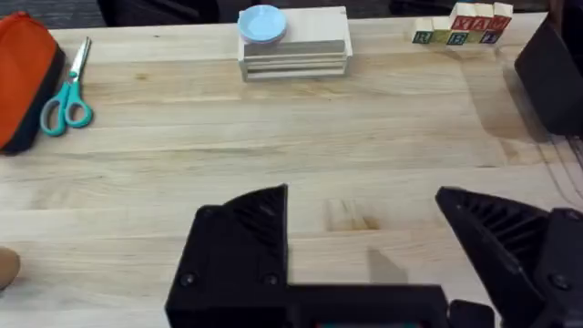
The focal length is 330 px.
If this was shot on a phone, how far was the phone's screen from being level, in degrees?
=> 25 deg
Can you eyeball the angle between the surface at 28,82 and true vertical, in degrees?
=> 28 deg
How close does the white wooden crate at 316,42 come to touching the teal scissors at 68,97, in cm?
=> 25.1 cm
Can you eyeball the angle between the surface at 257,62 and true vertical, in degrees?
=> 10 deg
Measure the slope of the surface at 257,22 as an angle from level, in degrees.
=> 2 deg
